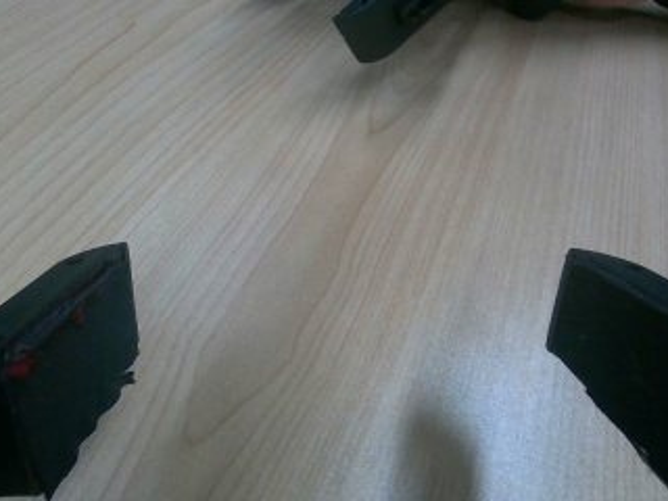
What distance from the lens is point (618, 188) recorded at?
0.18m

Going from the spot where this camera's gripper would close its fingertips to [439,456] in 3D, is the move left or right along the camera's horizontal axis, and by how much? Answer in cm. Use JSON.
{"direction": "right", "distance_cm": 2.4}

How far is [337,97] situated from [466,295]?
0.10m

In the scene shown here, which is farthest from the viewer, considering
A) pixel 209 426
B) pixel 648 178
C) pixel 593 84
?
pixel 593 84

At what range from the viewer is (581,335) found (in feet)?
0.28

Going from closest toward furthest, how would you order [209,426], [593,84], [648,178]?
1. [209,426]
2. [648,178]
3. [593,84]

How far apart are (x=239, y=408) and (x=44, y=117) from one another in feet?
0.45

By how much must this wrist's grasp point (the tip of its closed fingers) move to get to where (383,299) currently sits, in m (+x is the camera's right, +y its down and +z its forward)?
(0.013, 0.007, 0.023)

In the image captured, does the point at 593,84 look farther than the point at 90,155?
Yes

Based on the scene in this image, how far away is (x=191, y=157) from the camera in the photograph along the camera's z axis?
0.531ft

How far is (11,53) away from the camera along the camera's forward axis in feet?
0.62

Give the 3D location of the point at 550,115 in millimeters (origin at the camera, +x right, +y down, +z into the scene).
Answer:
(91, -57, 199)

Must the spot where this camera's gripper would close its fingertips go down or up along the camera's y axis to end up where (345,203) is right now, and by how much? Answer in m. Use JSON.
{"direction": "up", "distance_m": 0.024}

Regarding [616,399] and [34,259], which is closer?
[616,399]

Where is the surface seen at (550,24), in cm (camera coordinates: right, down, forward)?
(11.4, -12.0, 24.8)

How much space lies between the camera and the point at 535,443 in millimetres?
117

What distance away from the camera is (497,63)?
22.0 cm

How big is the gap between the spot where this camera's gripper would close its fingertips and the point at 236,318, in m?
0.03

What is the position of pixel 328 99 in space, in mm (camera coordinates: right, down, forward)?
(-3, -64, 191)

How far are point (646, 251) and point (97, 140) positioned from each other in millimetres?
197

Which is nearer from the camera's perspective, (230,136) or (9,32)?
(230,136)

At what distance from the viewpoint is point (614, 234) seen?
0.16 m

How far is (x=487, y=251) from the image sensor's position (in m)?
0.15

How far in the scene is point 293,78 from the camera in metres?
0.20

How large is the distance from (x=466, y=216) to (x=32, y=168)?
0.15 m

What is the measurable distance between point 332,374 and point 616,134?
6.36 inches

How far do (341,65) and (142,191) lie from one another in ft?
0.36
